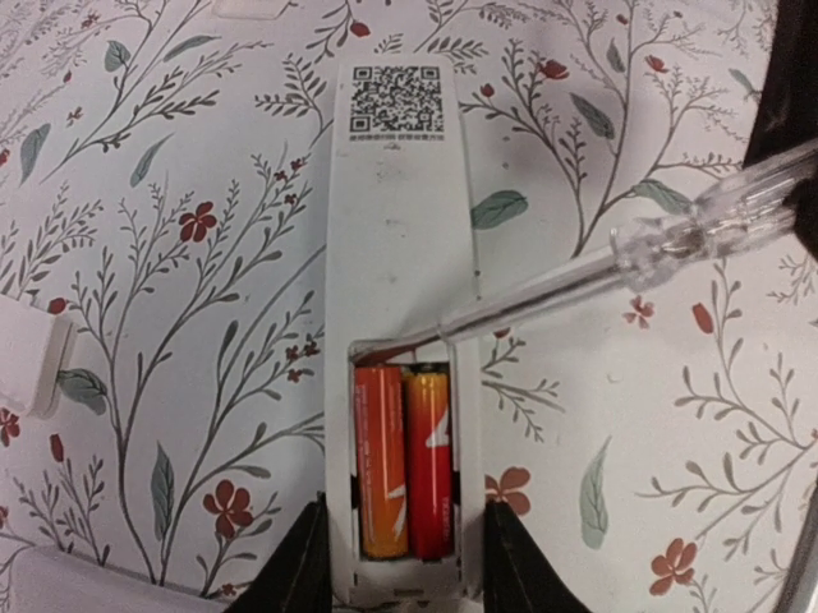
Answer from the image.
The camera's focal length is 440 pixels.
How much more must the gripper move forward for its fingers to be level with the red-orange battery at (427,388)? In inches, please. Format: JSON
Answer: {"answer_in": 0.6}
